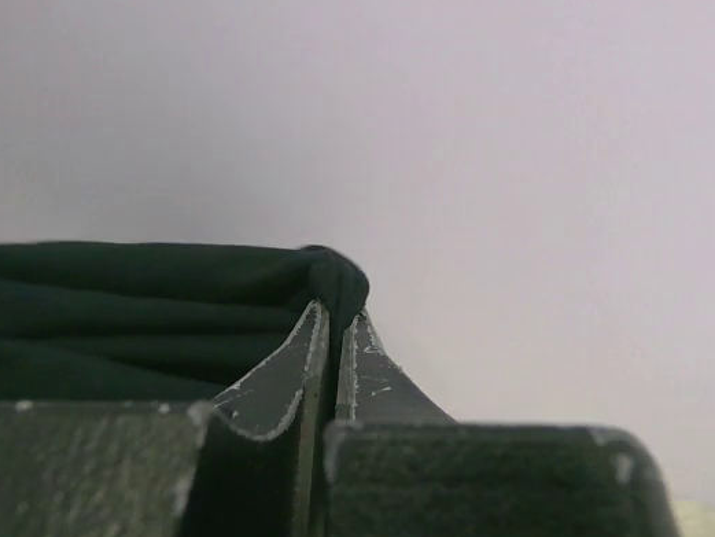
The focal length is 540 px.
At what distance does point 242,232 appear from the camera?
42.8 centimetres

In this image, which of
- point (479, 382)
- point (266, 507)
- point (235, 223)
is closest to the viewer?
point (266, 507)

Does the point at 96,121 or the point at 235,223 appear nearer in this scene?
the point at 96,121

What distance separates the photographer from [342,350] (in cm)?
10.9

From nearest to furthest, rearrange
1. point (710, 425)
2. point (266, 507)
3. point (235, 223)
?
point (266, 507) → point (235, 223) → point (710, 425)

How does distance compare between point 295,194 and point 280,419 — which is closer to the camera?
point 280,419

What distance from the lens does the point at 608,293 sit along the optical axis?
0.447 m

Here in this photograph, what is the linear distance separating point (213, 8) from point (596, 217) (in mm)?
292

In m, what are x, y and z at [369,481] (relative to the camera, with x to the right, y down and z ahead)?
(0.001, 0.012, 0.032)

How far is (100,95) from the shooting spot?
1.127 ft

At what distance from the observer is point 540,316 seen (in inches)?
18.80

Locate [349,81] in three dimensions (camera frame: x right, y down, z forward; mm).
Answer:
(-5, -114, 323)

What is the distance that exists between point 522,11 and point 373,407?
290 mm

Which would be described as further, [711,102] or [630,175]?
[630,175]

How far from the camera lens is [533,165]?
0.359 metres

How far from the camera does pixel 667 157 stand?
35.0 centimetres

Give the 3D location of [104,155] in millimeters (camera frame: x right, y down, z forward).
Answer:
(-180, -80, 381)

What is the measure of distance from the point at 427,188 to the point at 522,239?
0.089 m

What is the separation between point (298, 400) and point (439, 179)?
0.309m

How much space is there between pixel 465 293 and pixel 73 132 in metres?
0.325

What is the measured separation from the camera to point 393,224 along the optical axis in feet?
1.339

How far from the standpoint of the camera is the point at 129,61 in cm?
32.4

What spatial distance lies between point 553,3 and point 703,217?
7.85 inches
